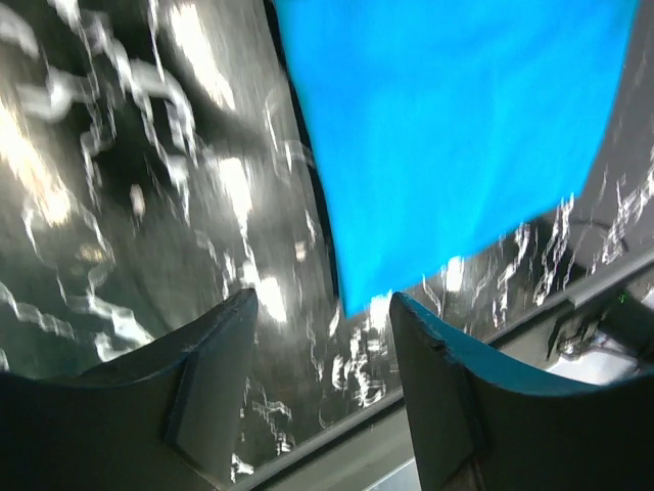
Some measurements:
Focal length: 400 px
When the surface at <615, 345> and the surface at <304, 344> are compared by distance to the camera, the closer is the surface at <304, 344>.
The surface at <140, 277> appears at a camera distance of 18.9 cm.
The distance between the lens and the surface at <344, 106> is 18.7 cm.
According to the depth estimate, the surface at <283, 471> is 35.3 cm from the camera.
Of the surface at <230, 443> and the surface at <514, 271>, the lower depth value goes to the surface at <230, 443>.
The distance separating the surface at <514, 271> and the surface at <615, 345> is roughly 25.4 cm.
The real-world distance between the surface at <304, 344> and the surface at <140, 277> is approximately 12.2 cm.
